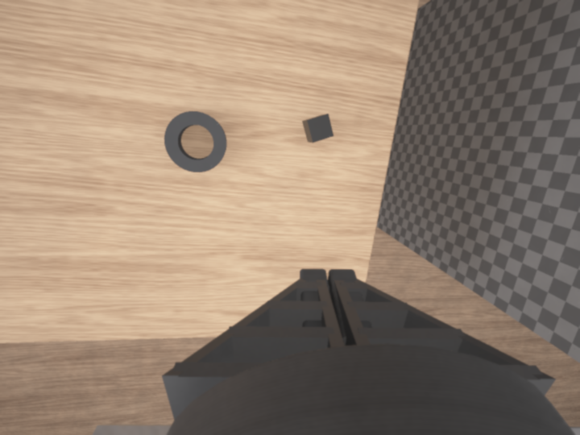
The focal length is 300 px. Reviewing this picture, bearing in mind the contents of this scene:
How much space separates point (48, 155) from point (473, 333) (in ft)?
5.07

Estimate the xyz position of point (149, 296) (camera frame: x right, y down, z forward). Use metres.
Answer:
(-0.156, 0.088, 0.329)

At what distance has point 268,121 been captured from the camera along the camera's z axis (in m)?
0.30

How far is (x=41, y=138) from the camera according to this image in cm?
26.9

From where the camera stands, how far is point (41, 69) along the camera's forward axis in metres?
0.26

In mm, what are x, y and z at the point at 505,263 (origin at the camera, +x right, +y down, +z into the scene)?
(376, 79, 516)

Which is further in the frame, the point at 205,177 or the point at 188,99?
the point at 205,177

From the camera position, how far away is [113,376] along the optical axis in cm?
103.6

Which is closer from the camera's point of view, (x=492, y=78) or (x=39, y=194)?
(x=39, y=194)

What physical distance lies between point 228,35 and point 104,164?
0.555 feet

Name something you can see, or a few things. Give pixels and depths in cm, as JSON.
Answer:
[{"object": "block", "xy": [317, 128], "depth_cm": 28.9}]

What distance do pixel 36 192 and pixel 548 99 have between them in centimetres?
68.6

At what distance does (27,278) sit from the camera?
30.0cm

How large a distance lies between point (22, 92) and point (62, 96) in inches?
1.20

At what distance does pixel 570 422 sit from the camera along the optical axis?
1600 mm

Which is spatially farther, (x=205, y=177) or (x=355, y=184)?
(x=355, y=184)

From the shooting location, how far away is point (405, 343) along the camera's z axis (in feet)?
0.21

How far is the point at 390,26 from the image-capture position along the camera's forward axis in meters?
0.30
